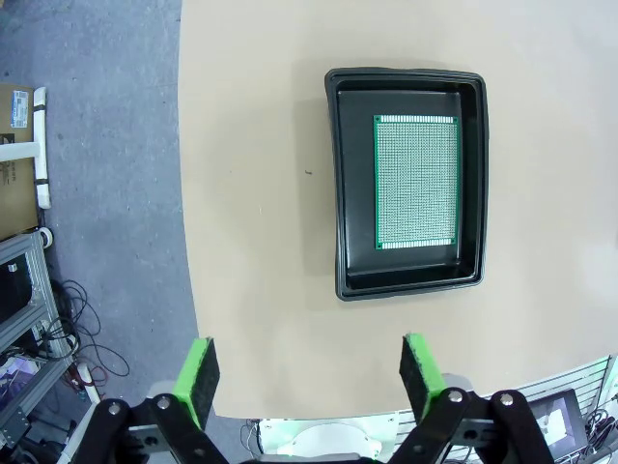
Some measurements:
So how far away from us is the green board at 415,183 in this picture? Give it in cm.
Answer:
29.9 cm
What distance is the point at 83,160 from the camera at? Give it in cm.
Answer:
109.3 cm
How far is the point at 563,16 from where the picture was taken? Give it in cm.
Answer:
25.5 cm
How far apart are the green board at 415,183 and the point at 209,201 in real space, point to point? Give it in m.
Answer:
0.184 m
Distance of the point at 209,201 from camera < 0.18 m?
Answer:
no
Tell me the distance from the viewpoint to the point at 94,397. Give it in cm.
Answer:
136.1 cm
